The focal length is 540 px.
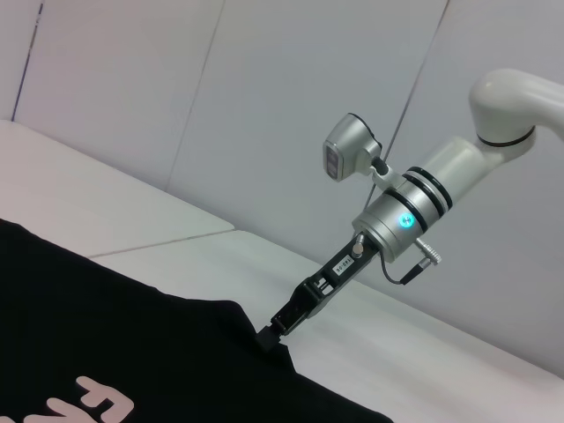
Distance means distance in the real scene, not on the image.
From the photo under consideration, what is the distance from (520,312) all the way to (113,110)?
756 mm

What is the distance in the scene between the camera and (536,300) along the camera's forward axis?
2.522 ft

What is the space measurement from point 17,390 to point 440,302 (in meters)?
0.628

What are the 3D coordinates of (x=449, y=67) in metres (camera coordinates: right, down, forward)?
(0.249, -0.211, 0.774)

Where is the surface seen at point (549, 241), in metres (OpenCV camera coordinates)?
(0.380, 0.037, 0.754)

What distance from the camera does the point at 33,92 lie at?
1.043 meters

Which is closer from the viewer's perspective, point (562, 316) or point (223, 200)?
point (562, 316)

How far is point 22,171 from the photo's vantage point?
31.35 inches

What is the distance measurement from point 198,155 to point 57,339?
21.98 inches

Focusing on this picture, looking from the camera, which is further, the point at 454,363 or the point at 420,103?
the point at 420,103

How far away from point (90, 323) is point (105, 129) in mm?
620

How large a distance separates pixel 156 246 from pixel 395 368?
0.330 m

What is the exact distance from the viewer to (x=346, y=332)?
25.24 inches

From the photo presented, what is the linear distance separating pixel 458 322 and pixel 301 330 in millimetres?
322

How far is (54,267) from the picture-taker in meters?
0.527

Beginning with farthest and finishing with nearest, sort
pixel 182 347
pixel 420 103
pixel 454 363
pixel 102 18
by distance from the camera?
pixel 102 18 → pixel 420 103 → pixel 454 363 → pixel 182 347

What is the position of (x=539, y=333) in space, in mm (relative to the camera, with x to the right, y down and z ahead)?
(375, 169, 771)

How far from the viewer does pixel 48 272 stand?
514mm

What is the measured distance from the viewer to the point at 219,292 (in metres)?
0.626

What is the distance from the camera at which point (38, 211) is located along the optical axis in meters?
0.669

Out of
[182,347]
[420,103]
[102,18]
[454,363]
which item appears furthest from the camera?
[102,18]

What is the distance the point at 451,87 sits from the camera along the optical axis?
0.776m

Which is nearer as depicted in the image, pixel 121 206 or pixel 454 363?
pixel 454 363
